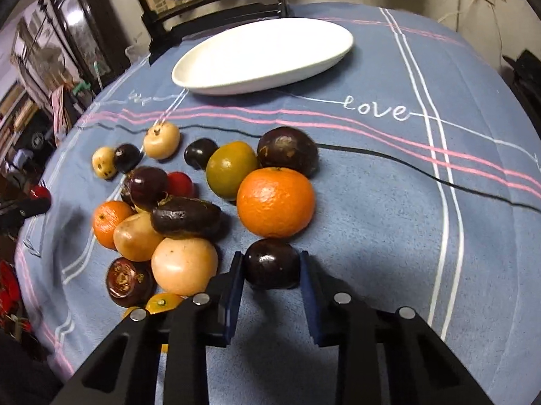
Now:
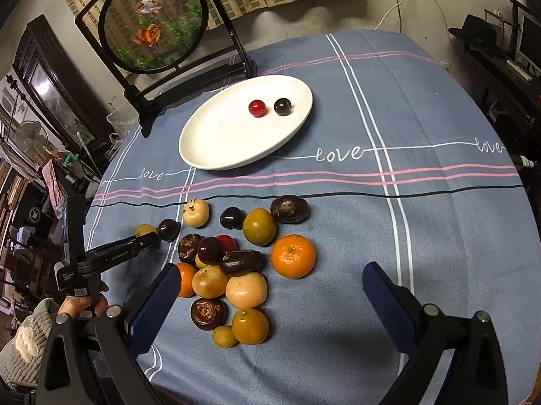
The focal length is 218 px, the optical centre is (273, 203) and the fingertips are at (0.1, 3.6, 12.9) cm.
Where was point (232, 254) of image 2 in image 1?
[174, 200]
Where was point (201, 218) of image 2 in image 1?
[163, 147]
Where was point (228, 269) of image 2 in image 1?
[158, 220]
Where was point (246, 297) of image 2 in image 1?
[175, 276]
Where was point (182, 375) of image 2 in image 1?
[83, 349]
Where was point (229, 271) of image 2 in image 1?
[160, 225]
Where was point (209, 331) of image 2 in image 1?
[122, 307]
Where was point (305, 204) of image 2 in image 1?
[314, 150]
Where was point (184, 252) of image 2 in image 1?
[127, 187]
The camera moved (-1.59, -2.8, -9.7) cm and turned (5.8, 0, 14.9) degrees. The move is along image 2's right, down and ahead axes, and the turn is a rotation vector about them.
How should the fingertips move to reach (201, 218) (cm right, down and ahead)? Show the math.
In image 1: (163, 147)
Lens distortion: too large to triangulate
Depth by eye: about 28.8 cm
Right of the camera: about -9.9 cm
Down from the camera: about 2.2 cm
Offset = (right, down, depth) - fingertips = (-9.9, 2.2, 28.8) - (0.1, 3.6, 12.9) = (-10.0, -1.4, 15.9) cm
Is that point where the fingertips would close? no
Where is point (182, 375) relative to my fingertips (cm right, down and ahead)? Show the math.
In image 1: (83, 349)
Lens distortion: too large to triangulate
Depth by eye: about 19.0 cm
Right of the camera: about -11.3 cm
Down from the camera: about 21.7 cm
Offset = (right, down, depth) - fingertips = (-11.3, 21.7, 19.0) - (0.1, 3.6, 12.9) = (-11.4, 18.1, 6.1) cm
Is that point where the fingertips would close? no
